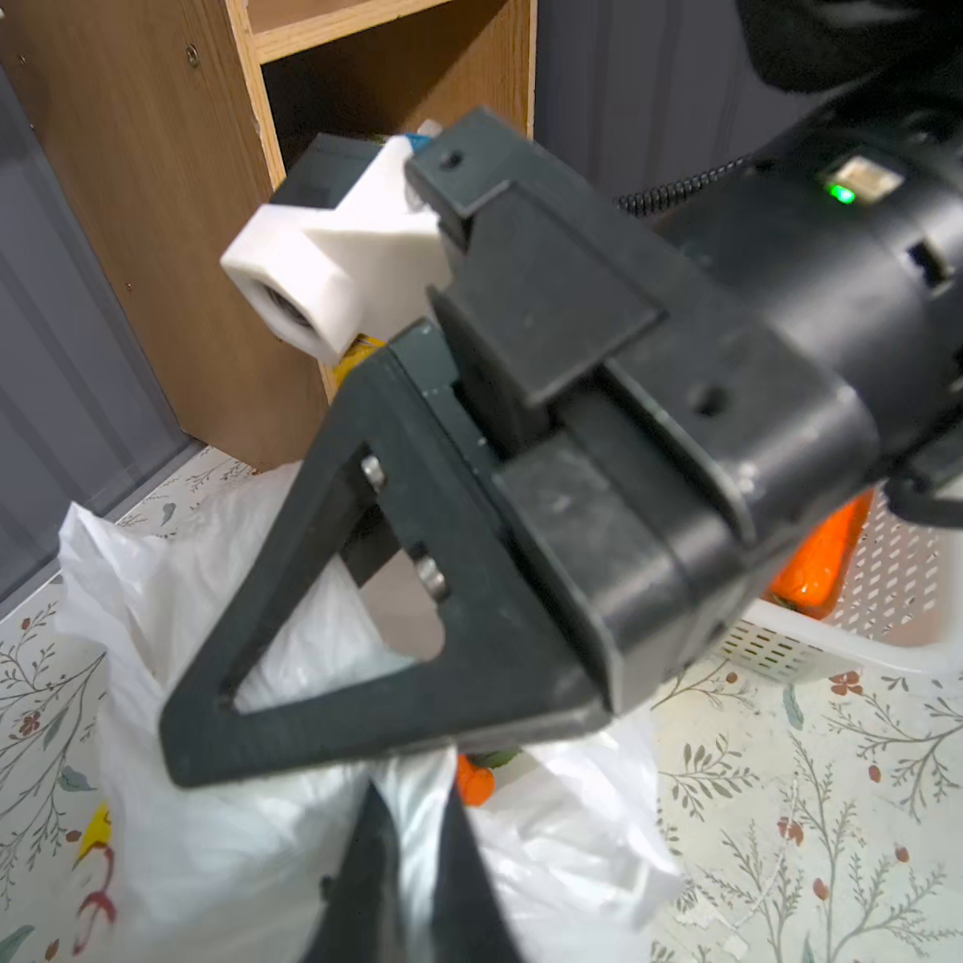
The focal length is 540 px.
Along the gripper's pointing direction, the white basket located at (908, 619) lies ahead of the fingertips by 0.153 meters.
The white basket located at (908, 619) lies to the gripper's right.
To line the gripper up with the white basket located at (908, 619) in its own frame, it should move 0.258 meters to the right and 0.094 meters down.
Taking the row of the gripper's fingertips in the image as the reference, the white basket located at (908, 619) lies above it.
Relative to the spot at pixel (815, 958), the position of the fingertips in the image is higher.
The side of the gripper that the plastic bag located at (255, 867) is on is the left.
